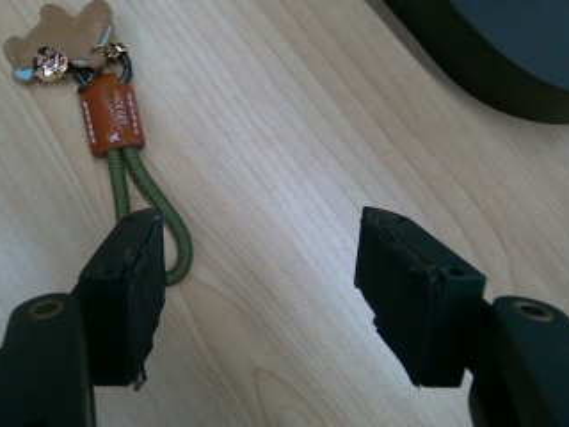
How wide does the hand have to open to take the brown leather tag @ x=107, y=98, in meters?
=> 0.025
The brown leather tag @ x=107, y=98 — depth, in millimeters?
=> 177
